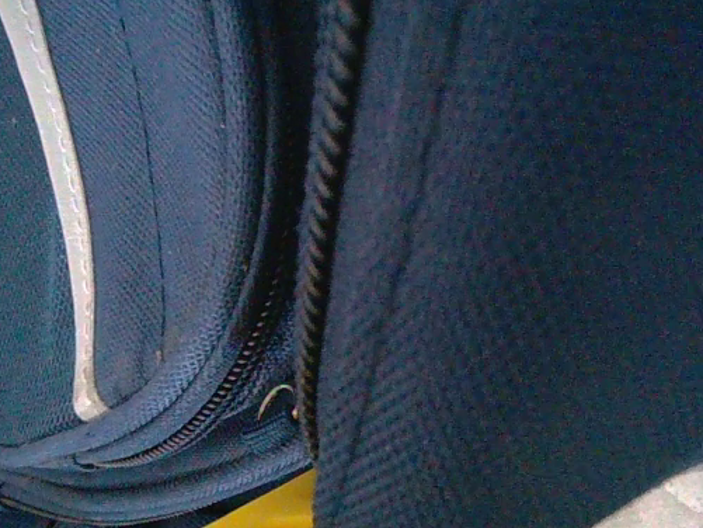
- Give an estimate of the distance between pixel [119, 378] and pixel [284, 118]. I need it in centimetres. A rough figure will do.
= 8
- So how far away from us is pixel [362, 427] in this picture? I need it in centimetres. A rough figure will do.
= 6
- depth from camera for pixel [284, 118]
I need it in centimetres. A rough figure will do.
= 10
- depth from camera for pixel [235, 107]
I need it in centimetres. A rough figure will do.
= 9
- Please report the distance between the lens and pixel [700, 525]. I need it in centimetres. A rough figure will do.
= 10
